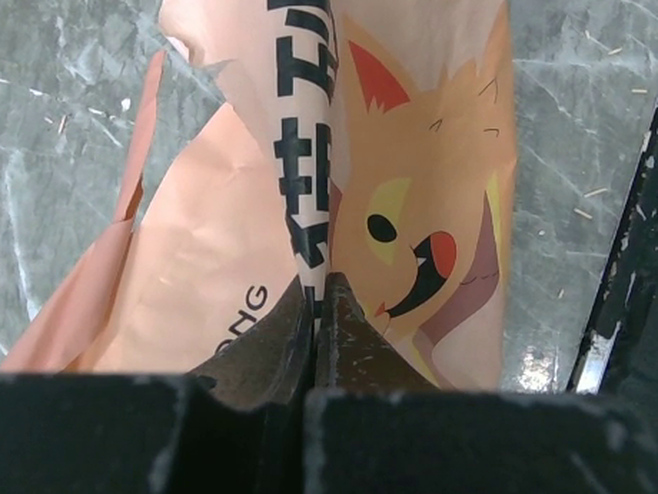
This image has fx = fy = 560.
### Does the spot at pixel column 532, row 188 appear closer to the camera than the spot at pixel column 356, row 348 in this picture?
1) Yes
2) No
2)

### farther from camera: the spot at pixel column 232, row 371 or the spot at pixel column 551, row 261?
1) the spot at pixel column 551, row 261
2) the spot at pixel column 232, row 371
1)

### Calculate the distance from the spot at pixel column 537, row 370 to the spot at pixel column 305, row 128.
1) 12.0 cm
2) 18.7 cm
2)

### Which one is more distant from the lens: the spot at pixel column 305, row 128 or the spot at pixel column 537, row 370?
1) the spot at pixel column 537, row 370
2) the spot at pixel column 305, row 128
1)

### depth of the spot at pixel column 39, row 460
1) 8.5 cm
2) 5.3 cm
3) 3.3 cm
3)

